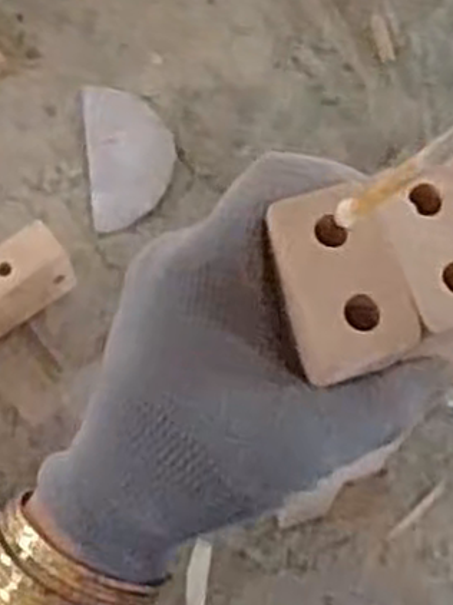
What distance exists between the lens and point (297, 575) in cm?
62.5

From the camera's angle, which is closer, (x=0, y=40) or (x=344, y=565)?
(x=344, y=565)

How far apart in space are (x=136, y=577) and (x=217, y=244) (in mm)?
98

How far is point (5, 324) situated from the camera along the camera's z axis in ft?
2.076

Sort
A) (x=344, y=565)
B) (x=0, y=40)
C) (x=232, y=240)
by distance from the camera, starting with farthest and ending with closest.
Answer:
(x=0, y=40) > (x=344, y=565) > (x=232, y=240)

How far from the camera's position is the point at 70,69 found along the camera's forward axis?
732 millimetres

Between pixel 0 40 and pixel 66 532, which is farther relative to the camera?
pixel 0 40

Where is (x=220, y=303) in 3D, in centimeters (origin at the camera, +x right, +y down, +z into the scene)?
(-0.2, 0.0, 29.6)

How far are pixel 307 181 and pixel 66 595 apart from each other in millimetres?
138

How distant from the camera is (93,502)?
11.99 inches

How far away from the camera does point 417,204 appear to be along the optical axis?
0.287 metres

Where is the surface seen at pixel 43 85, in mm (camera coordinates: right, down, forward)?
(-134, -158, 728)

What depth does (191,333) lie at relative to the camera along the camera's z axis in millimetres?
297

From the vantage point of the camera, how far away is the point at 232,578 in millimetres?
623

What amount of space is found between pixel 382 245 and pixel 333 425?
0.054 m

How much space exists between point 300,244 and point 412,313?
0.114ft

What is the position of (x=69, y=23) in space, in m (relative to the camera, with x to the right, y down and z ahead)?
(-0.118, -0.210, 0.745)

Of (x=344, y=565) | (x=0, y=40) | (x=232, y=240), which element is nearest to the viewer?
(x=232, y=240)

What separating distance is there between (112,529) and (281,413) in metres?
0.059

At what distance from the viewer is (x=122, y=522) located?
0.994 feet

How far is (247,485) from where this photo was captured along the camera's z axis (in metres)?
0.299

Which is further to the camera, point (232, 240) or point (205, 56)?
point (205, 56)

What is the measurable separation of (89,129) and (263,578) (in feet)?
1.041
